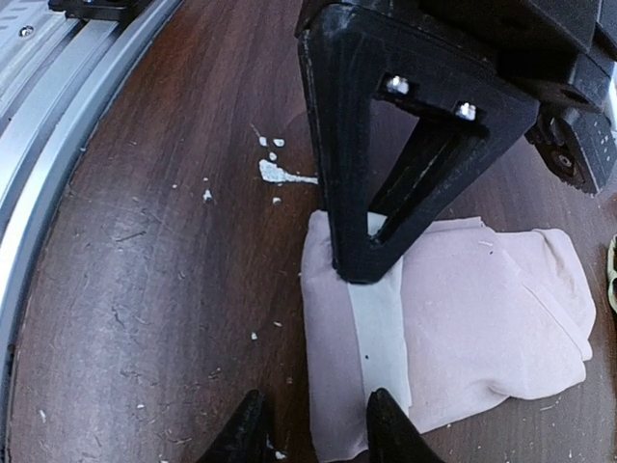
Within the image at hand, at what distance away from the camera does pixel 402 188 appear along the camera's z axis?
0.10m

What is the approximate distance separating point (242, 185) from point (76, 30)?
0.510 ft

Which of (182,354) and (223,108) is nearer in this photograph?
(182,354)

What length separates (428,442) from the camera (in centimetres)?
11.0

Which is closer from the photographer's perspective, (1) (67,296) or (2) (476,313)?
(1) (67,296)

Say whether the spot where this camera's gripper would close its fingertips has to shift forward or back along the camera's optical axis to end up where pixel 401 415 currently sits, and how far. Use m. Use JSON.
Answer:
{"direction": "back", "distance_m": 0.019}

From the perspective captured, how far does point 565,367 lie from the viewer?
0.427ft

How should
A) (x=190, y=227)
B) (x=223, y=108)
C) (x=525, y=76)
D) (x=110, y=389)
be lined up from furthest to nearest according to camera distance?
(x=223, y=108) → (x=190, y=227) → (x=110, y=389) → (x=525, y=76)

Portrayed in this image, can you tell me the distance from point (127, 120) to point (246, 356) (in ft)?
0.38

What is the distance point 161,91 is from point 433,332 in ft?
0.55

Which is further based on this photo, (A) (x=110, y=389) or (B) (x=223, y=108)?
(B) (x=223, y=108)

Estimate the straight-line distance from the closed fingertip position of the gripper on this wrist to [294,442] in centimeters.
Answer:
2.2

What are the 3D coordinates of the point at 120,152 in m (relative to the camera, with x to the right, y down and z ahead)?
(-0.082, -0.033, 0.121)

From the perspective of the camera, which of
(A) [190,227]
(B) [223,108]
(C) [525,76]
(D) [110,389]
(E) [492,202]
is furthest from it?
(E) [492,202]

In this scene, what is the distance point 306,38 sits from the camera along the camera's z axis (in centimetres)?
6.5

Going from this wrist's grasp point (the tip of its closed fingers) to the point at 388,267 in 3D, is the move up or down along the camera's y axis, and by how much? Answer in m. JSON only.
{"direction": "up", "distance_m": 0.042}

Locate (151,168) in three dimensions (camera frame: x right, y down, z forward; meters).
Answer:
(-0.066, -0.025, 0.123)

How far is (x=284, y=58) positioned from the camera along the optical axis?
17.4cm

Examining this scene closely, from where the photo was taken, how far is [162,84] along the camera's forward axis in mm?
141

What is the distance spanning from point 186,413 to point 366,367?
62 mm

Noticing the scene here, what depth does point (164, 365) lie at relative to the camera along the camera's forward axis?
0.10 m

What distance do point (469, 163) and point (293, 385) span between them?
9.3cm

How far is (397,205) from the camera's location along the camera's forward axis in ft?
0.34

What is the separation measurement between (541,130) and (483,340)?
3.70 inches

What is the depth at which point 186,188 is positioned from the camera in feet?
0.41

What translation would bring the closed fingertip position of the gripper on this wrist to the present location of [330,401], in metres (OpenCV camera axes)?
(0.004, 0.000, 0.003)

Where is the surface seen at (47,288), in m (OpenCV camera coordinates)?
(-0.097, 0.022, 0.091)
